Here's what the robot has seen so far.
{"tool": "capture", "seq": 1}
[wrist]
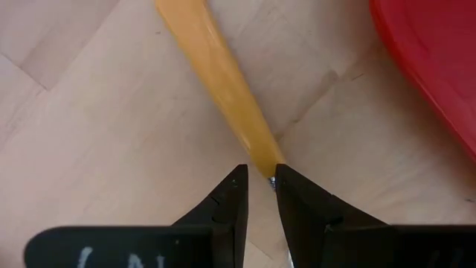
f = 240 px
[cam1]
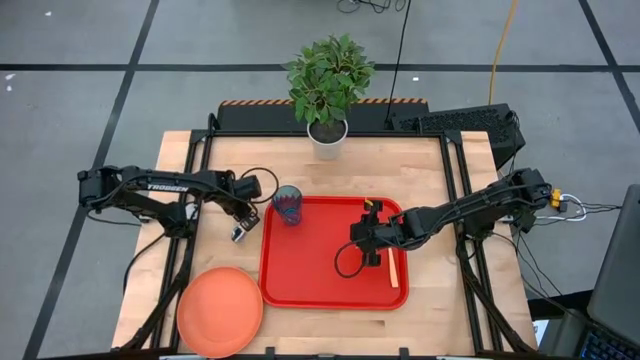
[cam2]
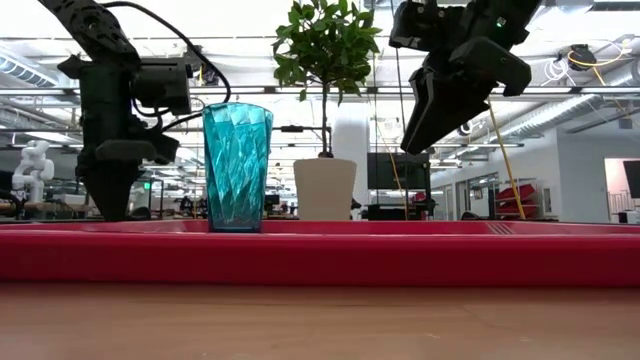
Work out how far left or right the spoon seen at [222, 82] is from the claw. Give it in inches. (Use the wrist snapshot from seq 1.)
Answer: Roughly 0.7 inches to the left for the spoon seen at [222, 82].
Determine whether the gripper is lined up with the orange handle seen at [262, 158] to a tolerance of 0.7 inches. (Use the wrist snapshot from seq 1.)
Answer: yes
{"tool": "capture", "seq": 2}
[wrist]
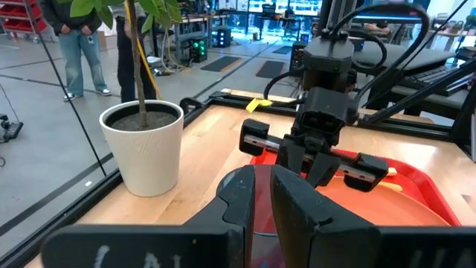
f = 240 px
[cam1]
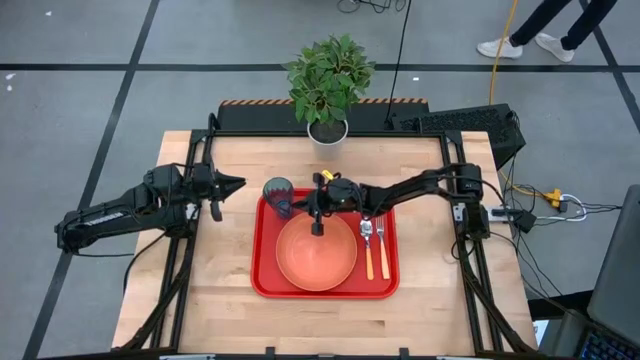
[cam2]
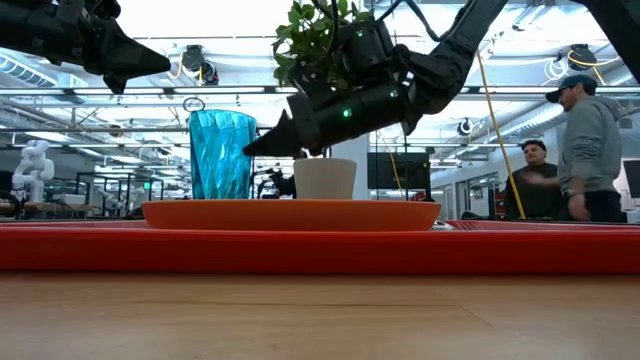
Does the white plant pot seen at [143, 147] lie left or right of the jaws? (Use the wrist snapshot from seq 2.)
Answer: I'd say left.
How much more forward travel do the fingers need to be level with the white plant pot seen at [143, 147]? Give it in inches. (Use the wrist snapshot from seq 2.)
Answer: Looks like 9.4 inches.
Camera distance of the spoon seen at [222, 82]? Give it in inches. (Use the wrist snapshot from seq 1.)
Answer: 4.1 inches or so.
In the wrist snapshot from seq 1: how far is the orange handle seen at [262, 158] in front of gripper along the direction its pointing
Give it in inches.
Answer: The orange handle seen at [262, 158] is 0.2 inches ahead.
